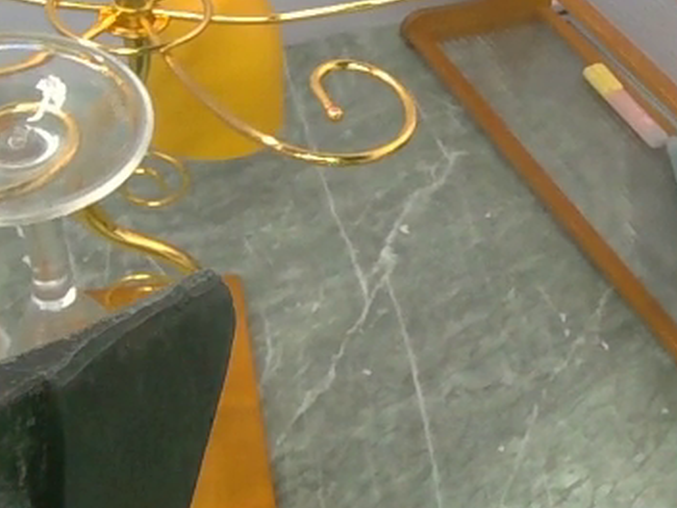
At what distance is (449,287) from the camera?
65.3cm

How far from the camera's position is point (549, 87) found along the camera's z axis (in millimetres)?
813

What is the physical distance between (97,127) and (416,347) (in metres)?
0.409

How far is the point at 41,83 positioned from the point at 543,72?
0.664m

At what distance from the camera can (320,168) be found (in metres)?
0.727

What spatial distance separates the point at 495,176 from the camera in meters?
0.740

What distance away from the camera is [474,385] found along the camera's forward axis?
599 mm

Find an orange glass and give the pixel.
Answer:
(206, 95)

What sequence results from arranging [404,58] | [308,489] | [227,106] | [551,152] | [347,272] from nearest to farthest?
[227,106], [308,489], [347,272], [551,152], [404,58]

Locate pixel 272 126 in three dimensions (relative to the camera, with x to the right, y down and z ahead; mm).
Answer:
(-35, -73, 486)

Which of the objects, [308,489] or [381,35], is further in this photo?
[381,35]

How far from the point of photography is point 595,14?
2.131 ft

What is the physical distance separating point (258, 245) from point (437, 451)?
0.214 m

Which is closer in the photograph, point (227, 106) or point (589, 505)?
point (227, 106)

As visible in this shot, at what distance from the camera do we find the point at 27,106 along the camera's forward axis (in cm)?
24.2

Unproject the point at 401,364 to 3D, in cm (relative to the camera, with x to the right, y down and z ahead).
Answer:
(4.7, 7.9, 60.6)

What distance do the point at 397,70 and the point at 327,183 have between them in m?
0.174

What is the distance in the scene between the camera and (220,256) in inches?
25.84
